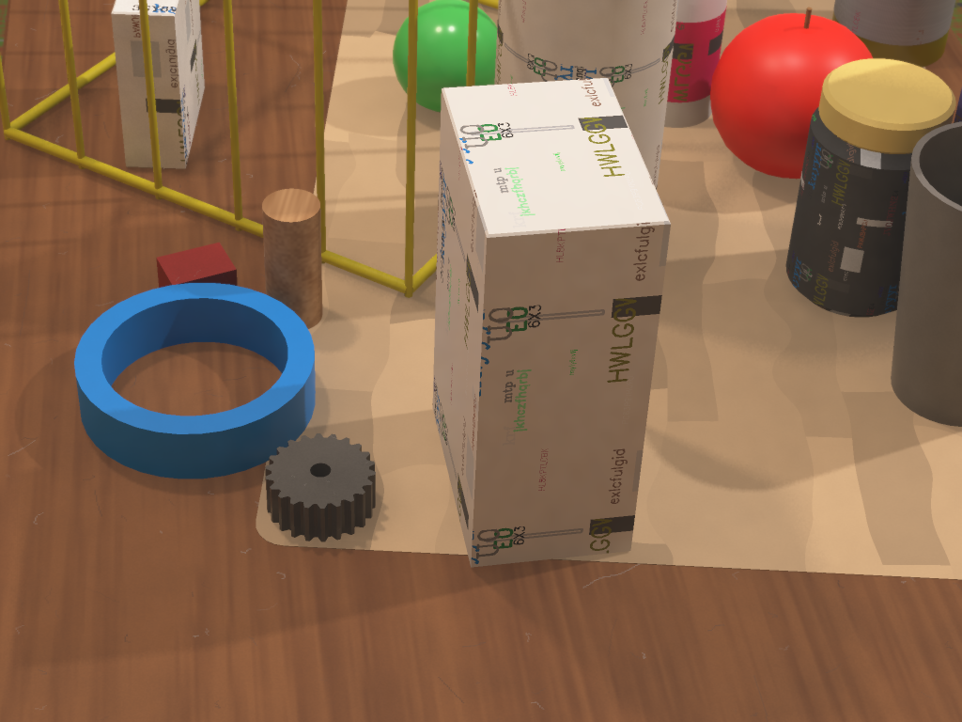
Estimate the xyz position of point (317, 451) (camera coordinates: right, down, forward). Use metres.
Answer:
(-0.064, 0.036, 0.754)

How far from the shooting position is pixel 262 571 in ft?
2.389

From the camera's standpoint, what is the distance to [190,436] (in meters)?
0.751

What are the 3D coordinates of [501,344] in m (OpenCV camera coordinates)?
(0.007, -0.006, 0.664)

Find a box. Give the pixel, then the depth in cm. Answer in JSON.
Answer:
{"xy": [544, 317], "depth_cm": 65.9}

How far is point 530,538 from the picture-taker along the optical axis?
28.65 inches

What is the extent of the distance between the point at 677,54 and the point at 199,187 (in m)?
0.244

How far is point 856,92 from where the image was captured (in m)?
0.813

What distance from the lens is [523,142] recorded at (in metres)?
0.677

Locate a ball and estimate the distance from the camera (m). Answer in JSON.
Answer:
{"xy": [445, 50], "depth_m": 0.940}

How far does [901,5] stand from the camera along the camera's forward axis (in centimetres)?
100.6

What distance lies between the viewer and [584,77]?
795 mm

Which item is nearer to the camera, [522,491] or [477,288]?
[477,288]

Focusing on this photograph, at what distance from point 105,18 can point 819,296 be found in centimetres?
43.0

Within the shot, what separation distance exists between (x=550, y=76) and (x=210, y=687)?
29.0cm

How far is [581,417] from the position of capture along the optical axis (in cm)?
69.3

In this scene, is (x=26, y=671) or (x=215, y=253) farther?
(x=215, y=253)

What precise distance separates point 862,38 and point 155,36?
0.382 metres

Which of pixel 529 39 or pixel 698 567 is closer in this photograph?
pixel 698 567
